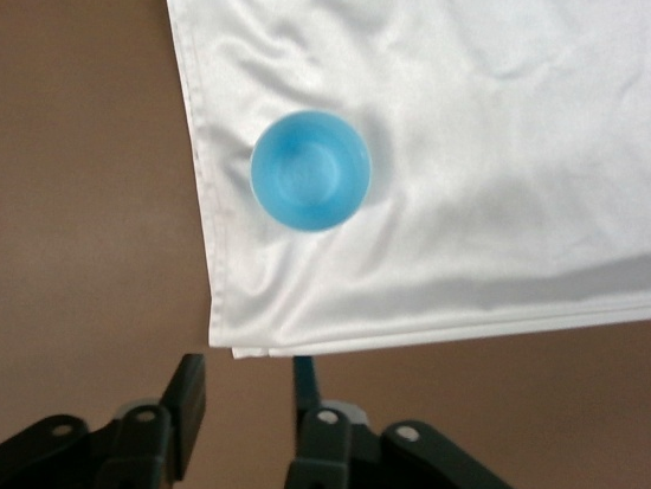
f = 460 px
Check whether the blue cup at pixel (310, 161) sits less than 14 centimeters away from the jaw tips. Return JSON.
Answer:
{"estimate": false}
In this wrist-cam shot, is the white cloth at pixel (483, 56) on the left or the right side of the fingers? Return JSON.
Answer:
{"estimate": "right"}
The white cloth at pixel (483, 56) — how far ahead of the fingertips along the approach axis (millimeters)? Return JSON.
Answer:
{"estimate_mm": 207}
